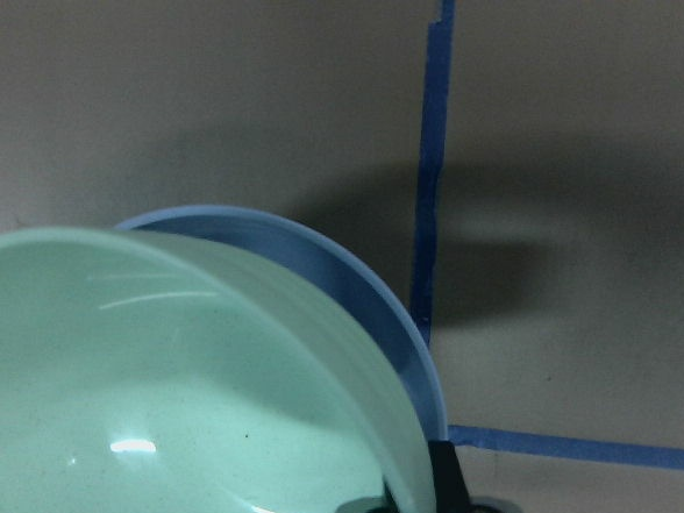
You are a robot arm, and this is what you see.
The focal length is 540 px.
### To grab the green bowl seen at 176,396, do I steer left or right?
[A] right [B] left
B

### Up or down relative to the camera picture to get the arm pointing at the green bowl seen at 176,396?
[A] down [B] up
B

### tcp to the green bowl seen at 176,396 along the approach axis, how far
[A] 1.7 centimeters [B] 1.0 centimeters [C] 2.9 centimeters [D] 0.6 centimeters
C

